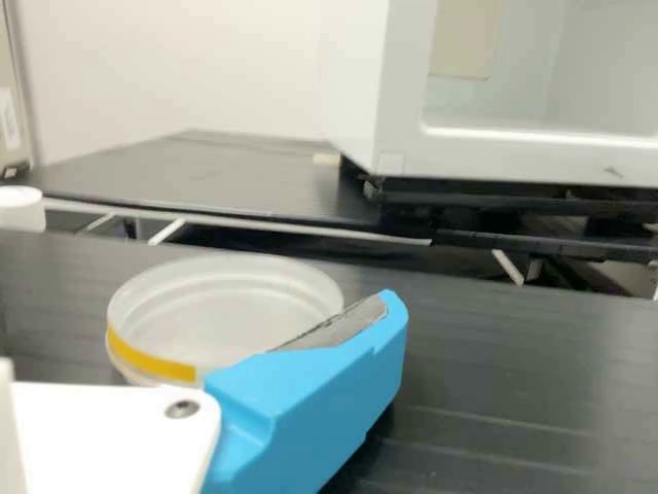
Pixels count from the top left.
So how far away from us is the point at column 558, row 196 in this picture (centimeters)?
About 38.5 cm.
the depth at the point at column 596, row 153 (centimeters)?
About 36.3 cm.
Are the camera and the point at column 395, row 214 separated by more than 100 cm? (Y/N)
N.
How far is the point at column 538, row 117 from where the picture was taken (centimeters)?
About 60.1 cm.
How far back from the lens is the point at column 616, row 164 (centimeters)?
About 36.6 cm.
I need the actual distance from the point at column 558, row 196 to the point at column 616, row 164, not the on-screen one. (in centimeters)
About 4.7 cm.
